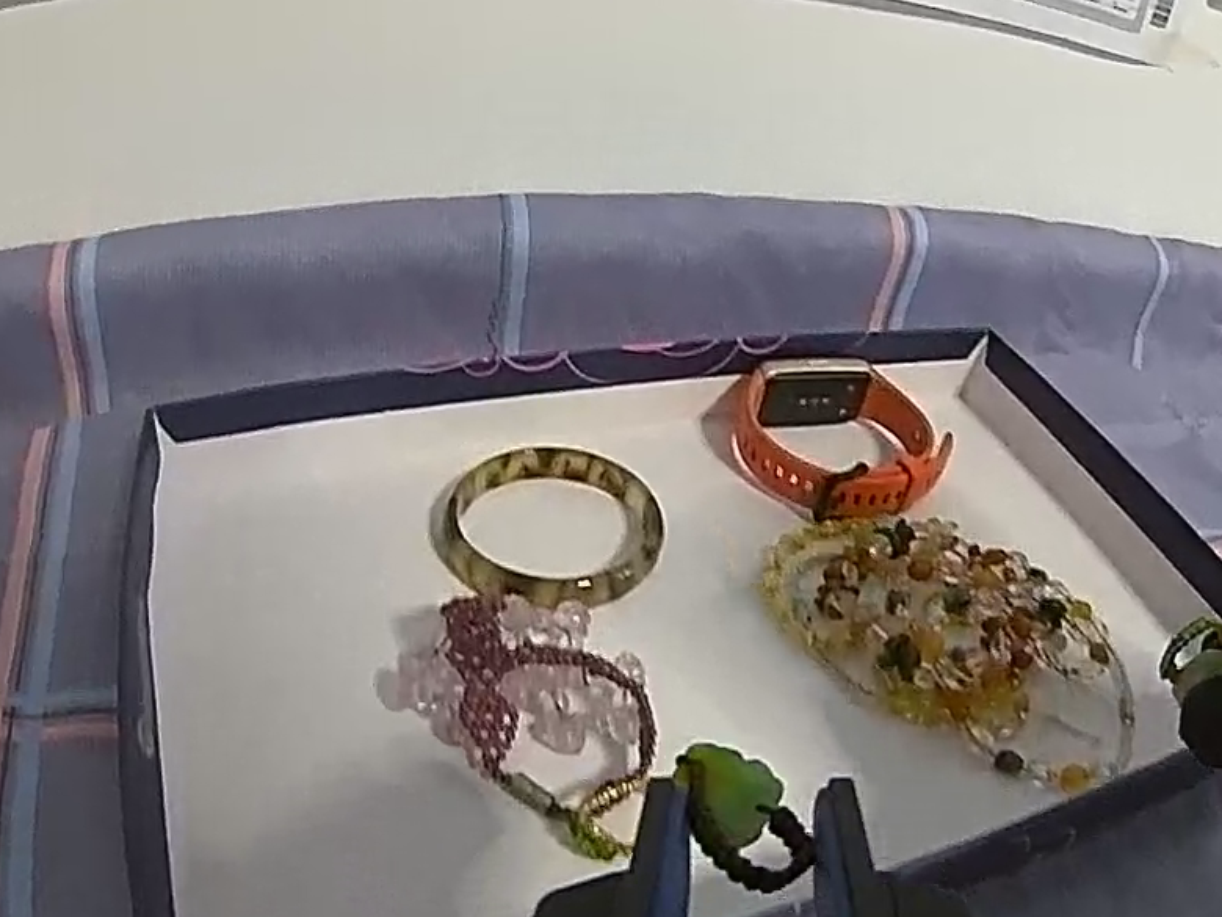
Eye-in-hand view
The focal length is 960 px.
**Not the length, the width: how wide is the orange watch?**
7 cm

